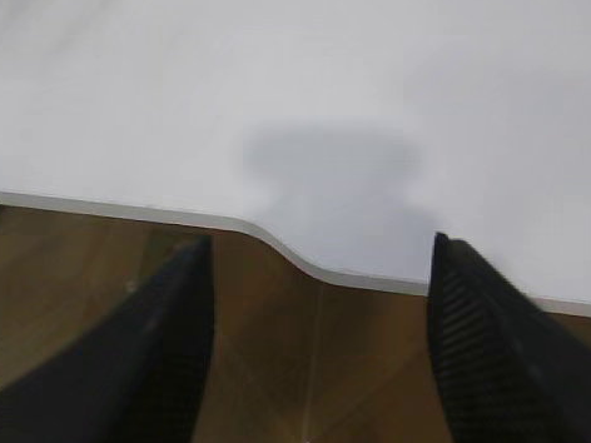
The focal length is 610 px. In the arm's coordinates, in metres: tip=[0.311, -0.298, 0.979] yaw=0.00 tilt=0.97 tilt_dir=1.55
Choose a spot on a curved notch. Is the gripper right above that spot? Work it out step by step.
Curved notch: pixel (287, 243)
Where the gripper would land: (304, 424)
Error right in the picture ≈ -0.009 m
Error up in the picture ≈ 0.090 m
Picture right, in the arm's axes = (cos(yaw), sin(yaw)) = (cos(0.00), sin(0.00)) = (1.000, 0.000)
Picture up, in the arm's axes = (-sin(yaw), cos(yaw)) = (0.000, 1.000)
Move = error right × picture right + error up × picture up = -0.009 × (1.000, 0.000) + 0.090 × (0.000, 1.000) = (-0.009, 0.090) m
Goal = tip + move = (0.311, -0.298) + (-0.009, 0.090) = (0.302, -0.208) m
Length of the move = √((-0.009)² + 0.090²) = 0.090 m
Lined up (within 0.02 m)? 0.090 ≥ 0.02, so no
